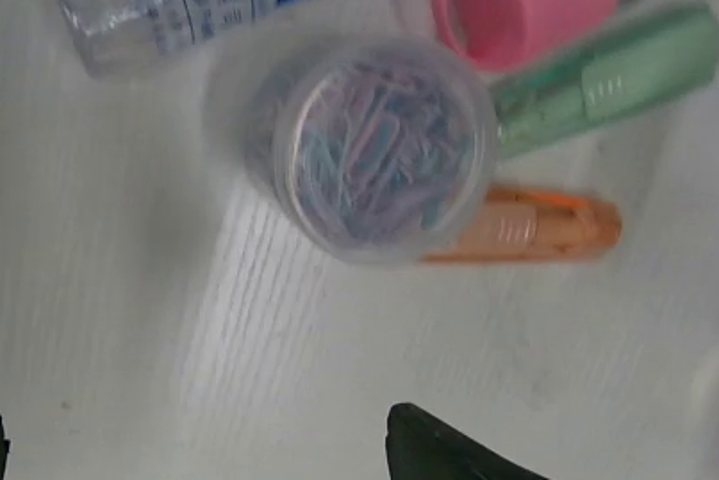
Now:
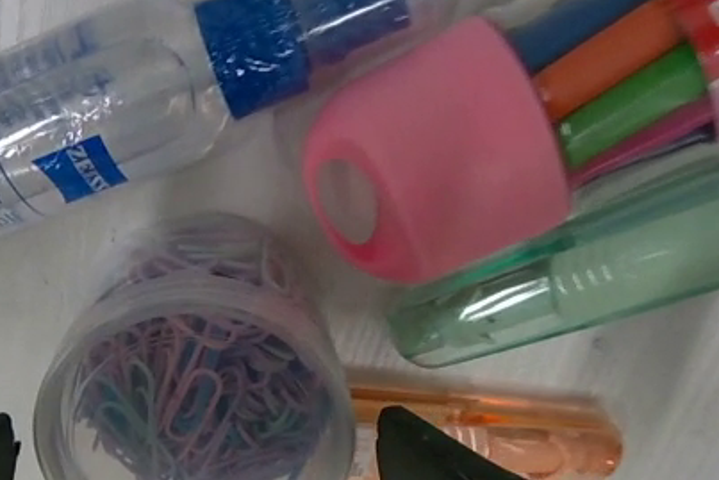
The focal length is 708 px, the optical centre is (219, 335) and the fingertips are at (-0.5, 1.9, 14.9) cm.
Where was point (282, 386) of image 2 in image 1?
[437, 132]
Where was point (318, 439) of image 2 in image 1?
[456, 176]
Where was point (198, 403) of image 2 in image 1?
[377, 146]
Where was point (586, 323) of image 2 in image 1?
[600, 123]
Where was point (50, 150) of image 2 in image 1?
out of view
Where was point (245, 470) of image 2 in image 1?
[402, 204]
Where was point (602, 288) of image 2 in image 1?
[614, 93]
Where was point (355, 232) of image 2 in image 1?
[468, 36]
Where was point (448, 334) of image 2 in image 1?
[513, 129]
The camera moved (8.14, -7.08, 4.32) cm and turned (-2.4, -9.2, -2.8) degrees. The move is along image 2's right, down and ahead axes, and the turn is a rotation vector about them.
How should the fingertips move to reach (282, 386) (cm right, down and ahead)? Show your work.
In image 1: (437, 132)
Lens distortion: small
Corrected for the turn = (437, 132) rotated by (2.4, 9.2, 2.8) degrees = (585, 99)
Shift in x = 585 - 282 = 303 px
Pixels from centre = 585 - 219 = 366 px
Depth = (focal length * move right - pixels from centre * move ahead) / shift = (708 * 8.14 - 366 * 4.32) / 303 = (5763.12 - 1581.12) / 303 = 4182 / 303 = 13.8 cm
Right of the camera = (x - centre x) * depth / focal length = (282 - 219) * 13.8 / 708 = 1.2 cm
Down from the camera = (y - centre y) * depth / focal length = (386 - 335) * 13.8 / 708 = 1.0 cm
Offset = (right, down, depth) - fingertips = (1.2, 1.0, 13.8) - (-0.5, 1.9, 14.9) = (1.7, -0.9, -1.1) cm
If I closed now, would that point be between the fingertips? maybe
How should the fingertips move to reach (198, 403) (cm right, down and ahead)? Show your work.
In image 1: (377, 146)
Lens distortion: small
Corrected for the turn = (377, 146) rotated by (2.4, 9.2, 2.8) degrees = (515, 114)
Shift in x = 515 - 198 = 317 px
Pixels from centre = 515 - 219 = 296 px
Depth = (focal length * move right - pixels from centre * move ahead) / shift = (708 * 8.14 - 296 * 4.32) / 317 = (5763.12 - 1278.72) / 317 = 4484.4 / 317 = 14.1 cm
Right of the camera = (x - centre x) * depth / focal length = (198 - 219) * 14.1 / 708 = -0.4 cm
Down from the camera = (y - centre y) * depth / focal length = (403 - 335) * 14.1 / 708 = 1.4 cm
Offset = (right, down, depth) - fingertips = (-0.4, 1.4, 14.1) - (-0.5, 1.9, 14.9) = (0.1, -0.5, -0.8) cm
If I closed now, would that point be between the fingertips? yes
